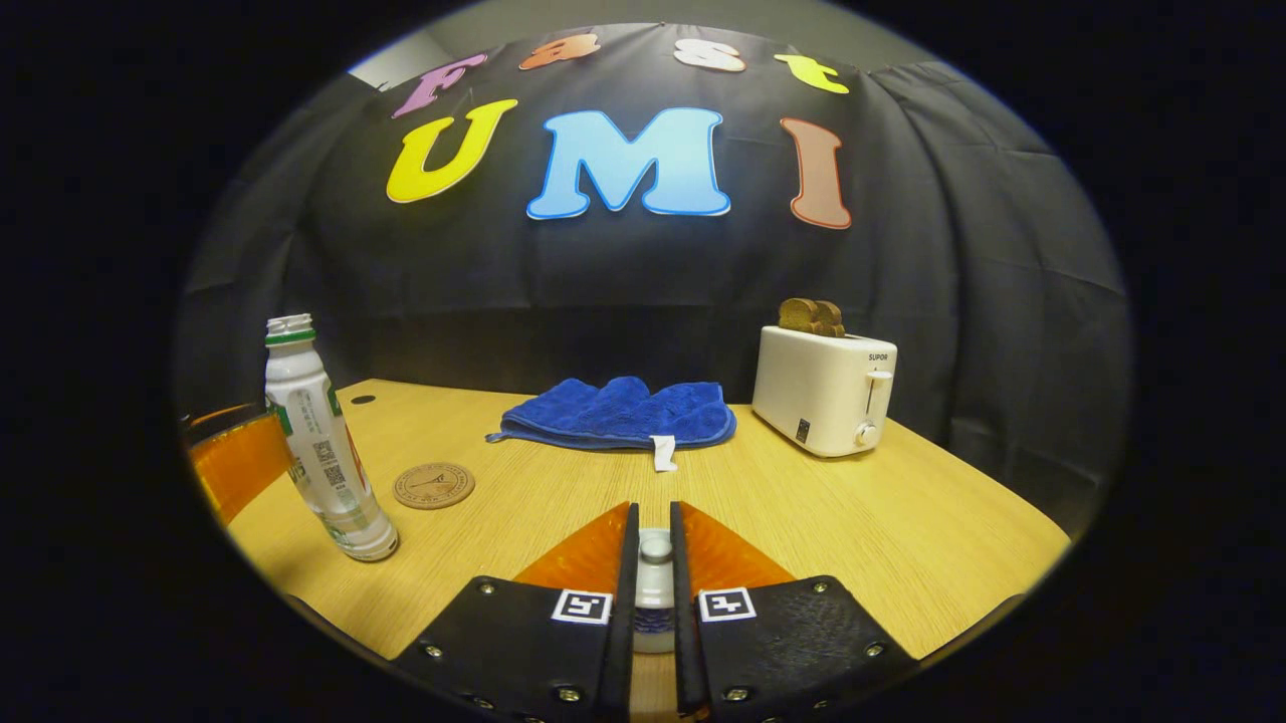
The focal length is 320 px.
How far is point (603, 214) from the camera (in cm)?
54.5
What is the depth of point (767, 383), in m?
0.479
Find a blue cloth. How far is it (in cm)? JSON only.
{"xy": [583, 418], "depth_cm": 37.6}
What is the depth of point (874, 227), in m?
0.559
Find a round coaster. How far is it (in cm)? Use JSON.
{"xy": [430, 485], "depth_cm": 23.5}
